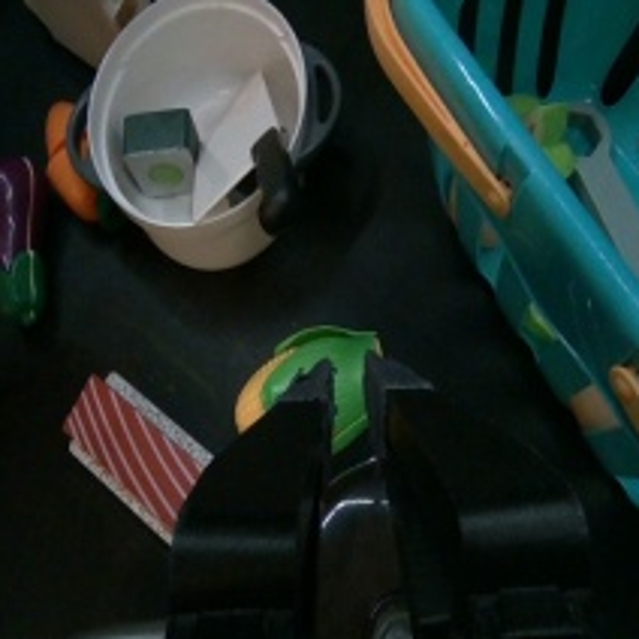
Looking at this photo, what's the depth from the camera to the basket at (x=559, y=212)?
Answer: 13.1 cm
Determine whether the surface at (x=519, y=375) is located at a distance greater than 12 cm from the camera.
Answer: yes
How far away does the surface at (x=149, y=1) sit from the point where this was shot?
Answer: 27.4 cm
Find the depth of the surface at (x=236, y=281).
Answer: 27.7 cm
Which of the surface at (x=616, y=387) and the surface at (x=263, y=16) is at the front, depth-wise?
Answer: the surface at (x=616, y=387)
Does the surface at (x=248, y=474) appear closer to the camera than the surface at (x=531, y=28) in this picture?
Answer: yes
